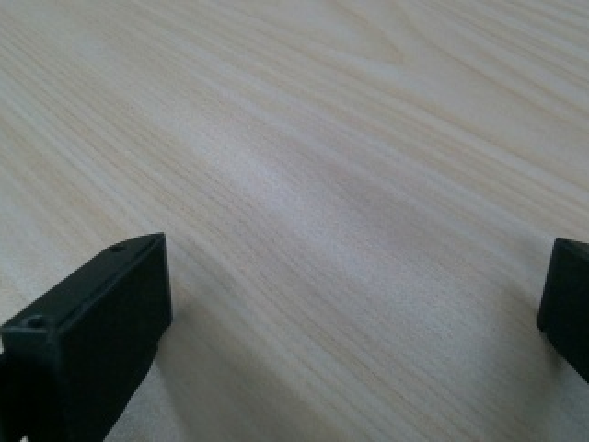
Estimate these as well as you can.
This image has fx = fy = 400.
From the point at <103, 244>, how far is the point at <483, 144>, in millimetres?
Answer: 115 millimetres.
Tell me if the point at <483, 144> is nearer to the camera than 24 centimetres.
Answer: Yes.
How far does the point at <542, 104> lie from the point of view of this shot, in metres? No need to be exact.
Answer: 0.13 metres.
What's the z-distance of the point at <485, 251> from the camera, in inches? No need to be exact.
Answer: 4 inches.
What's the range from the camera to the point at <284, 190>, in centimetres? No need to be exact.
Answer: 12 centimetres.
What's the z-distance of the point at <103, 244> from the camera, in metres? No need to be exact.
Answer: 0.11 metres.
